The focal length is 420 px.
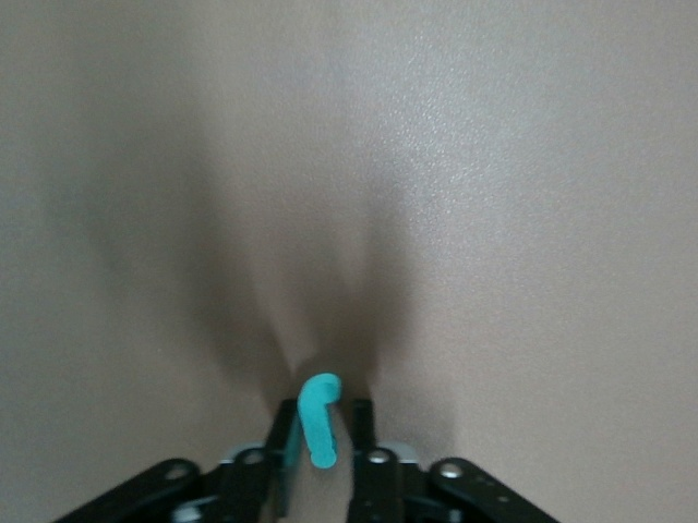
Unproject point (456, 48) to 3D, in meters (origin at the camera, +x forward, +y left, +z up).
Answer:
(0.136, -0.034, 0.071)

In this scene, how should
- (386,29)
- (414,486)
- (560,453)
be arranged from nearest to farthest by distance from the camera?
(414,486)
(386,29)
(560,453)

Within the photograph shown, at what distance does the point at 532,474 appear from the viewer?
0.16 metres

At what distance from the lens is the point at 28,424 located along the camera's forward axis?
0.512ft

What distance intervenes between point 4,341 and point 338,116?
14.4 cm

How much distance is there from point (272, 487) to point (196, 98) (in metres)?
0.12

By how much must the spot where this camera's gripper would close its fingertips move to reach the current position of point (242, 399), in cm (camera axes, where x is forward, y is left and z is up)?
(-1.0, 3.0, 1.3)

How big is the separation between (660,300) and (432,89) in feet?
0.36

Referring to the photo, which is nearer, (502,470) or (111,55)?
(111,55)

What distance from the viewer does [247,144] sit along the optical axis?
141 mm

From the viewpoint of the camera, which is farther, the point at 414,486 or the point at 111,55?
the point at 111,55

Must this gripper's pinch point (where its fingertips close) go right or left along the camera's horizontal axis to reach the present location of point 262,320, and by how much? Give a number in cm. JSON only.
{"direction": "left", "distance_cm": 2.2}

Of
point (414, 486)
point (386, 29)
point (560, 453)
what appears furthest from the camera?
point (560, 453)

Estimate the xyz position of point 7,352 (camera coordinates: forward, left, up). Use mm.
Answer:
(152, 125, -31)

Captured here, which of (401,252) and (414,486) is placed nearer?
(414,486)

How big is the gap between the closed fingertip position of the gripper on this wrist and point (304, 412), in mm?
25

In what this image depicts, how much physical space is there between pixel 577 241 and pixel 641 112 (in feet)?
0.15

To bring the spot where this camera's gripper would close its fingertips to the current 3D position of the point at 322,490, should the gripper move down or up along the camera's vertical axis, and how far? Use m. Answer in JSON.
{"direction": "down", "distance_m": 0.023}

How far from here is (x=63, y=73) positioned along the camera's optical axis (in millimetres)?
138

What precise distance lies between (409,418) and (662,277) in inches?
4.04

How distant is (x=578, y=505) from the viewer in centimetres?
16.0

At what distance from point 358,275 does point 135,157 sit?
8.5 centimetres

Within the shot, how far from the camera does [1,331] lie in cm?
15.1

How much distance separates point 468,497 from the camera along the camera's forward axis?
9.9 cm

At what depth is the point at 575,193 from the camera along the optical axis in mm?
143

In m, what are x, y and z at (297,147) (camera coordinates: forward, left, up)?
(0.141, 0.018, 0.040)

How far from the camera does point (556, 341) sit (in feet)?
0.49
